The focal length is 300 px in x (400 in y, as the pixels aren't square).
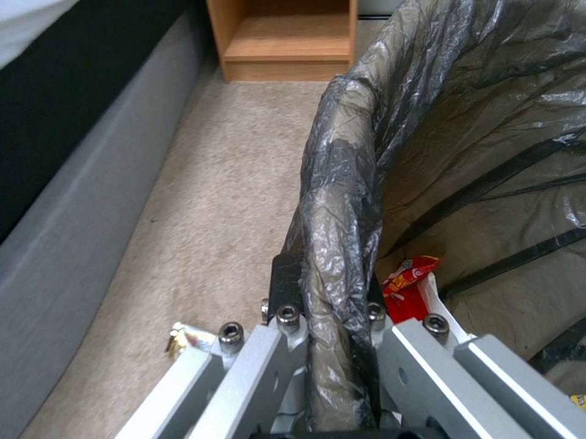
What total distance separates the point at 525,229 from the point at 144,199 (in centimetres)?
69.8

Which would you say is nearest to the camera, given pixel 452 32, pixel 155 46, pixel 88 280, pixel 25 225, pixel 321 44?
pixel 452 32

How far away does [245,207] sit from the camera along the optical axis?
2.191 feet

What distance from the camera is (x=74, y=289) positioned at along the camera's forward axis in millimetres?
511

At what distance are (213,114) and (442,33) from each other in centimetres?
76.7

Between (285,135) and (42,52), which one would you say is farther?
(285,135)

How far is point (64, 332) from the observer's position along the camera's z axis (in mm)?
500

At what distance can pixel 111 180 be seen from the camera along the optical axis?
0.581 meters

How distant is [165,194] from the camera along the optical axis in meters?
0.708

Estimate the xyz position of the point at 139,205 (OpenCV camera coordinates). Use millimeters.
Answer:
(-345, -22, 672)

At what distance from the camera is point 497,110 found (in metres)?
0.201

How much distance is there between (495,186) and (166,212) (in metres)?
0.631

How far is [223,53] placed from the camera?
89.8cm

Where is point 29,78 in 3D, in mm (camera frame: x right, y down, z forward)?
(-389, -155, 440)

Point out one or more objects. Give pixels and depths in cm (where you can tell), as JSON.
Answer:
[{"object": "small shiny scrap", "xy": [180, 336], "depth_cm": 47.9}, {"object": "red wrapper", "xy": [410, 286]}]

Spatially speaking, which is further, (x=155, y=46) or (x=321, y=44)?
(x=321, y=44)

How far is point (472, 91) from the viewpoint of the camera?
19.2 cm

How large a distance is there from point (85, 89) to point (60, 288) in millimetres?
261
